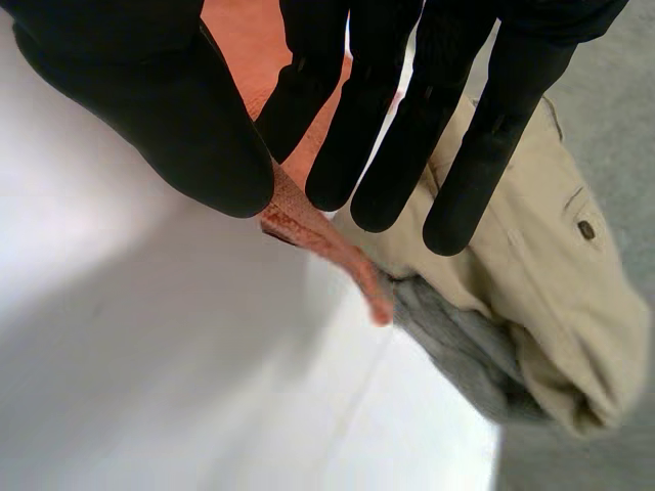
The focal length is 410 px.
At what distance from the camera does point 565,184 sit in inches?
12.71

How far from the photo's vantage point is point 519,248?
0.783 ft

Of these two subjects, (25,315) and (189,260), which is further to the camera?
(189,260)

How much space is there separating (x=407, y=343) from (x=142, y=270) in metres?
0.189

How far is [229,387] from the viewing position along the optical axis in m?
0.203

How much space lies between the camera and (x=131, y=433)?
17.0 centimetres

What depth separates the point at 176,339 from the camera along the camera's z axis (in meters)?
0.198

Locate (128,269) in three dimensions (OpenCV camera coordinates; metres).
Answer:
(-0.097, 0.014, 0.199)

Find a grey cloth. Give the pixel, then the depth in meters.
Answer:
(450, 331), 0.285 meters

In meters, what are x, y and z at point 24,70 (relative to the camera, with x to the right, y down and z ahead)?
(-0.160, -0.092, 0.213)

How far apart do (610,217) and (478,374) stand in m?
0.474

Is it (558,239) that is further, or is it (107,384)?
(558,239)

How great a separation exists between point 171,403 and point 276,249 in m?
0.112

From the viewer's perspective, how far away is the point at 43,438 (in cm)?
15.2

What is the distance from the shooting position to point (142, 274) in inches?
7.95

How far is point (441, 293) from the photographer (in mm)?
263

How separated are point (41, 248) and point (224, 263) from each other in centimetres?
8.9

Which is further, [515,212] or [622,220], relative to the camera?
[622,220]
